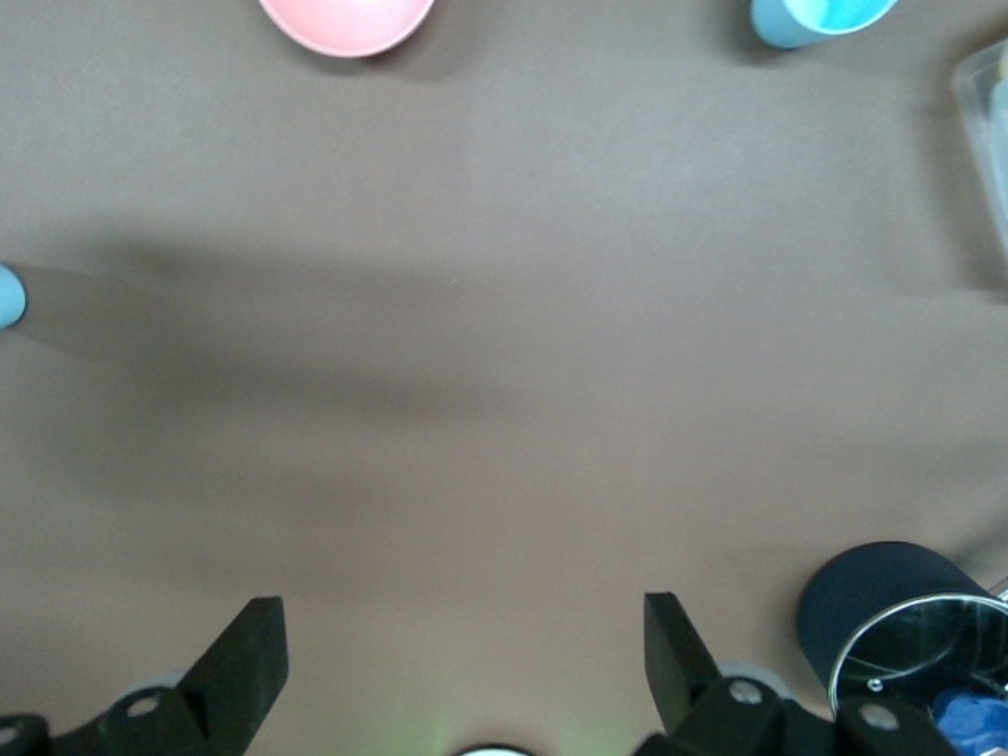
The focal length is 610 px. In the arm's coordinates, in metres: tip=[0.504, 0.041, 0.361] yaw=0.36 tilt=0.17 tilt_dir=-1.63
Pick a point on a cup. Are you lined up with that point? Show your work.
Cup: pixel (789, 24)
Spot straight below the gripper: (520, 333)
Error right in the picture: about 0.182 m
Error up in the picture: about 0.218 m
Picture right, in the arm's axes = (cos(yaw), sin(yaw)) = (cos(0.36), sin(0.36)) = (0.936, 0.352)
Picture up, in the arm's axes = (-sin(yaw), cos(yaw)) = (-0.352, 0.936)
Move = error right * picture right + error up * picture up = 0.182 * (0.936, 0.352) + 0.218 * (-0.352, 0.936) = (0.094, 0.268) m
New position = tip + move = (0.504, 0.041) + (0.094, 0.268) = (0.598, 0.309) m
Length of the move = sqrt(0.094^2 + 0.268^2) = 0.284 m
Lined up (within 0.02 m)? 0.284 >= 0.02, so no
